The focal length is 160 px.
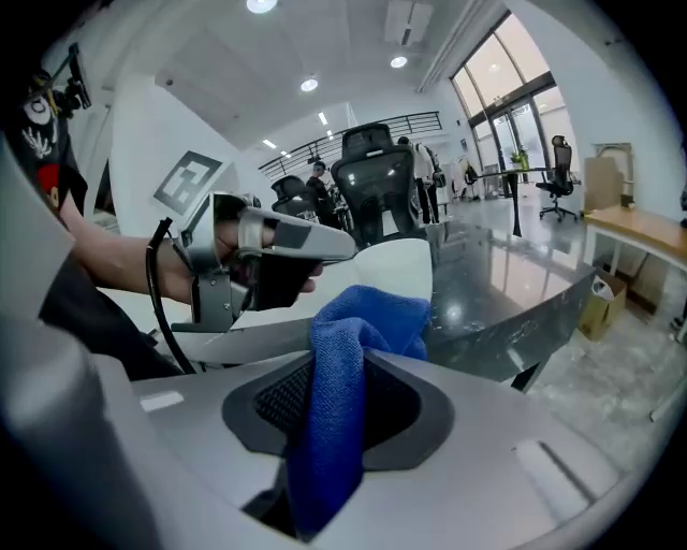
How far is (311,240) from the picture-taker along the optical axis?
0.13m

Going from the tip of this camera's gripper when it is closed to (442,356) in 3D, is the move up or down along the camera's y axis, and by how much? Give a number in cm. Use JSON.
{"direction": "down", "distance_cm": 2.6}

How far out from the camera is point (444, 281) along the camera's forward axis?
228mm

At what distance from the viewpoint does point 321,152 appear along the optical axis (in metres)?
4.90

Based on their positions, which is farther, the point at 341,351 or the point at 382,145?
the point at 382,145

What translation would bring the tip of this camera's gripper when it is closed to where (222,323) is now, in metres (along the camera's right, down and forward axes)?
(-0.095, -0.009, 0.009)

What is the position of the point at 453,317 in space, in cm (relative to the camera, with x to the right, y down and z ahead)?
(12.7, 5.2, 16.2)

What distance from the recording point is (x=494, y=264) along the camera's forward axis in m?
0.22

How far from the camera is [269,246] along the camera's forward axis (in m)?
0.12

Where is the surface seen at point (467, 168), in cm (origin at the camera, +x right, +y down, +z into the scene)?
(385.2, -323.6, 377.0)

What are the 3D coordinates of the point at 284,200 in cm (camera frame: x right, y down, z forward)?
(-48.6, -60.2, 124.6)

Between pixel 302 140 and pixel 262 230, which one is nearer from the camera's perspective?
pixel 262 230

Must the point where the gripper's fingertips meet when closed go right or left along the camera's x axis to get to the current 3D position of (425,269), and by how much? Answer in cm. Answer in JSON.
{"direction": "right", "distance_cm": 8.7}

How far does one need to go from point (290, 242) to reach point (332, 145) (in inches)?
250.54

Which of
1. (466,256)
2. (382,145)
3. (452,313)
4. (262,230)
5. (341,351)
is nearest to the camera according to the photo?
(341,351)

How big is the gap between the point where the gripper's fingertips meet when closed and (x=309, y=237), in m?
0.09

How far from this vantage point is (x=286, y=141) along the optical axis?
457.8 centimetres

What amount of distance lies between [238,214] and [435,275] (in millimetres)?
285

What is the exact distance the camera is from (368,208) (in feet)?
3.31

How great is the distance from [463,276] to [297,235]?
0.25 metres

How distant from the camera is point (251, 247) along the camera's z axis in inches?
4.71

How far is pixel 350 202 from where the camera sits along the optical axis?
995 mm

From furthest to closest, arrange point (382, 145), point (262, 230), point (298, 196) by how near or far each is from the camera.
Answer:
point (298, 196), point (382, 145), point (262, 230)

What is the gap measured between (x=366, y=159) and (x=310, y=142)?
18.332 feet

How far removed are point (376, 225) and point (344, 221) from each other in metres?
0.39

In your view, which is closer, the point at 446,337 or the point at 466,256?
the point at 446,337

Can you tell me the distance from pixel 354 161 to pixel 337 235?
90.0 centimetres
